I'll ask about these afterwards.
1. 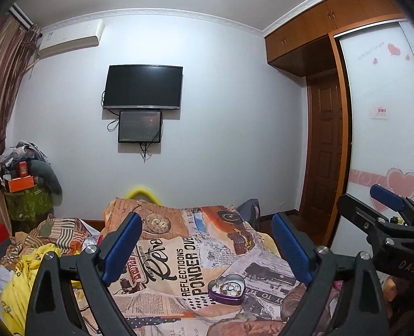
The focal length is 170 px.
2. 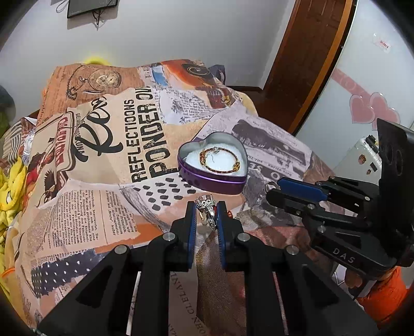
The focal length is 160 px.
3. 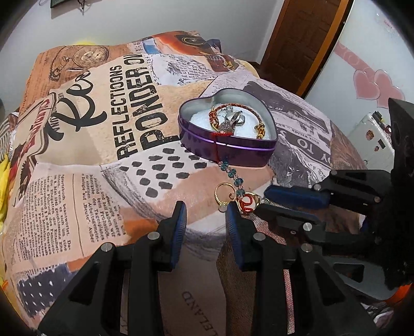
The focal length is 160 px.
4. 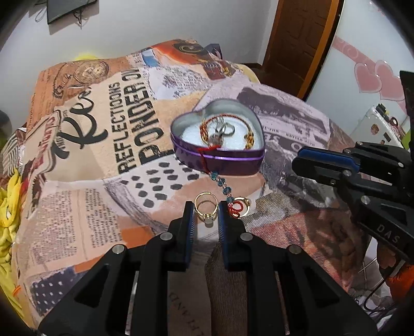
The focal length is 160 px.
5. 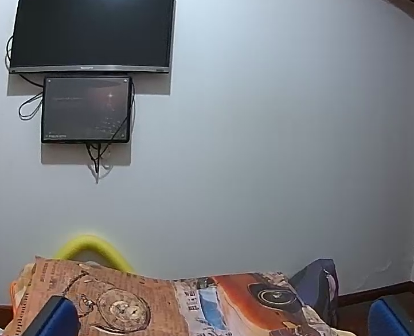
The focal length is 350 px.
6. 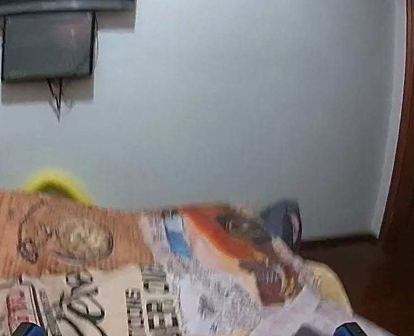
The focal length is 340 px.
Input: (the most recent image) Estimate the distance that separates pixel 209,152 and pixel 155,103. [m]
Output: 0.36 metres
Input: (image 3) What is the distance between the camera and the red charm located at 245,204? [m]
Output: 0.13 metres
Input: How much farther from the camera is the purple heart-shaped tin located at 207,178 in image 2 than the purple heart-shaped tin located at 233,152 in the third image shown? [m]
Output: 0.06 metres
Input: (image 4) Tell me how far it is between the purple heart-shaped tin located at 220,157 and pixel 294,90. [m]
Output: 2.00 metres
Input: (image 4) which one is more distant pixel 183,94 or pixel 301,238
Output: Pixel 183,94
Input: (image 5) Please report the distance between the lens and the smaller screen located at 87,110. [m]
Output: 1.44 metres
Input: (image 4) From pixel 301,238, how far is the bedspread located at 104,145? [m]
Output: 0.25 metres
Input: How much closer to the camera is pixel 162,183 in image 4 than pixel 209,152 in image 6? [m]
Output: 1.53 metres
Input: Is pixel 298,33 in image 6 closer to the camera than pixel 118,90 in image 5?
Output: No
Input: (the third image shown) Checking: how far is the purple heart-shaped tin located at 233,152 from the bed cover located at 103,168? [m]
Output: 0.12 metres
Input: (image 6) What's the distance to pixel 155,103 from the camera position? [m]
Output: 1.54 metres
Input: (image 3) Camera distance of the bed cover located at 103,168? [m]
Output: 0.13 metres
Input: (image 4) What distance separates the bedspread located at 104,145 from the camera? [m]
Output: 0.18 metres
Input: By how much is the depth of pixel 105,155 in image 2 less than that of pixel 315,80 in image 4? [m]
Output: 0.63 metres
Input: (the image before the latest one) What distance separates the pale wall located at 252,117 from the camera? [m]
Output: 1.71 metres
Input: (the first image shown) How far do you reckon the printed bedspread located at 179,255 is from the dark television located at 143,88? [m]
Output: 1.39 metres
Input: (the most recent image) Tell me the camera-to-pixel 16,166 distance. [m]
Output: 1.36 metres
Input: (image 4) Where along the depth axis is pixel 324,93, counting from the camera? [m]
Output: 0.83 metres
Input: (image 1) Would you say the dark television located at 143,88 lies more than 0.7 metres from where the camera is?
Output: Yes
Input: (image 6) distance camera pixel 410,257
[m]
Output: 1.90 metres
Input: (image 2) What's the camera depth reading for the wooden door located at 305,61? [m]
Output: 1.28 metres
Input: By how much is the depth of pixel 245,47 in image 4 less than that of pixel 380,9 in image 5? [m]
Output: 0.36 metres
